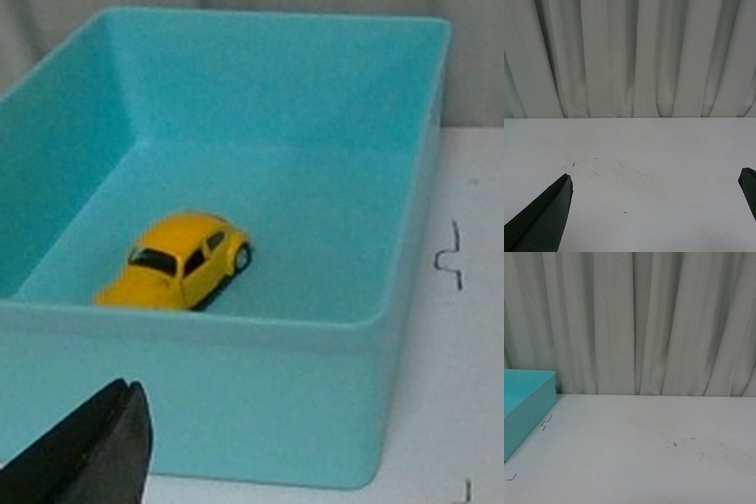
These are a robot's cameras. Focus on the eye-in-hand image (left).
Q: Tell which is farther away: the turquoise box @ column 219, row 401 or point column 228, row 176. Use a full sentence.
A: Checking the turquoise box @ column 219, row 401 against point column 228, row 176, the farther from the camera turns out to be point column 228, row 176.
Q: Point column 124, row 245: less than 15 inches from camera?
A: no
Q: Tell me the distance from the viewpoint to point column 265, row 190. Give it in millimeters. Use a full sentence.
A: Along the camera's viewing axis, point column 265, row 190 is 618 millimeters out.
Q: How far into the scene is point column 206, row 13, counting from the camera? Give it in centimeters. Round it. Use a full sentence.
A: In camera coordinates, point column 206, row 13 has a depth of 60 centimeters.
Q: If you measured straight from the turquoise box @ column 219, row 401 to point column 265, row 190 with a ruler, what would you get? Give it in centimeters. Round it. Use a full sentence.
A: The direct distance between the turquoise box @ column 219, row 401 and point column 265, row 190 works out to 25 centimeters.
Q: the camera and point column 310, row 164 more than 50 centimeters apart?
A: yes
